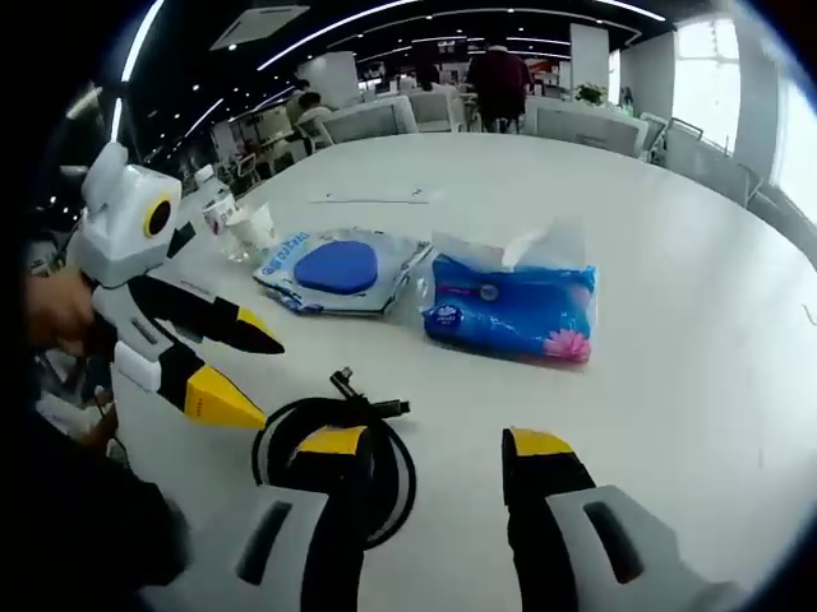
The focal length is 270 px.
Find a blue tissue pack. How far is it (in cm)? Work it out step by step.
Position in the image: (526, 311)
Endpoints: (504, 352), (511, 272)
Size in the image = sqrt((511 - 504)**2 + (352 - 272)**2) = 80 px
Real size ~ 6.1 cm
Distance from the camera = focal length * real size / size in the image = 270 * 6.1 / 80 = 20.6 cm
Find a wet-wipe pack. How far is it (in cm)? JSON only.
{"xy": [347, 270], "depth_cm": 28.5}
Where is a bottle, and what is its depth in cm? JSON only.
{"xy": [220, 207], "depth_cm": 30.5}
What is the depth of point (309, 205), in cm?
47.9
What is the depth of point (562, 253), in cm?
18.1
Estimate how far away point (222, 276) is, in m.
0.360
